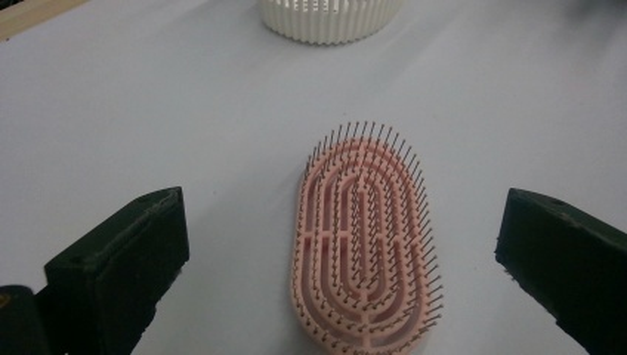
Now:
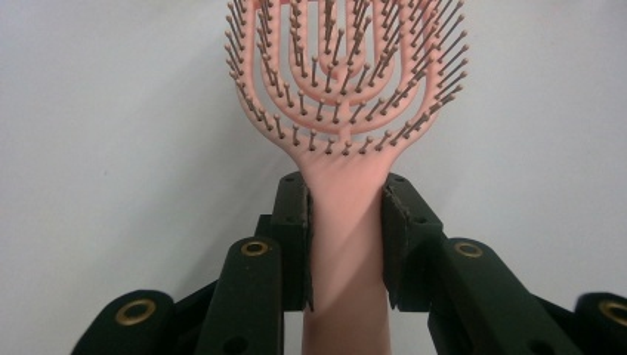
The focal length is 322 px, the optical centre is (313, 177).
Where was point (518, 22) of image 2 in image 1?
[549, 88]
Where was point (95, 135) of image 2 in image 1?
[202, 162]
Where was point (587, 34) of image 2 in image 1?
[610, 100]
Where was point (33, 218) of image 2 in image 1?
hidden
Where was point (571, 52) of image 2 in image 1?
[598, 113]
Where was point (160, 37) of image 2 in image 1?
[253, 87]
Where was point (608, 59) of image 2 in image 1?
out of view
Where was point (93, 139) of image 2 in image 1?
[201, 165]
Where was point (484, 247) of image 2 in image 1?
on the gripper
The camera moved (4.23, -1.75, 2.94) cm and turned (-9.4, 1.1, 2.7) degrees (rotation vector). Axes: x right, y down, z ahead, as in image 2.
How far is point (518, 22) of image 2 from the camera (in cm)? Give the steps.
Same point in image 1: (549, 88)
Lens distortion: small
Without the rotation = (549, 88) rotated by (9.4, -1.1, -2.7) degrees = (548, 18)
Shift in x = 548 - 518 = 30 px
Pixels from centre = 548 - 313 = 235 px
Depth = (focal length * move right - pixels from centre * move ahead) / shift = (322 * 4.23 - 235 * 2.94) / 30 = (1362.06 - 690.9) / 30 = 671.16 / 30 = 22.4 cm
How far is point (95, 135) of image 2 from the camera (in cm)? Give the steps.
Same point in image 1: (202, 162)
Lens distortion: small
Without the rotation = (202, 162) rotated by (9.4, -1.1, -2.7) degrees = (191, 113)
Shift in x = 191 - 95 = 96 px
Pixels from centre = 191 - 313 = -122 px
Depth = (focal length * move right - pixels from centre * move ahead) / shift = (322 * 4.23 - (-122) * 2.94) / 96 = (1362.06 - (-358.68)) / 96 = 1720.74 / 96 = 17.9 cm
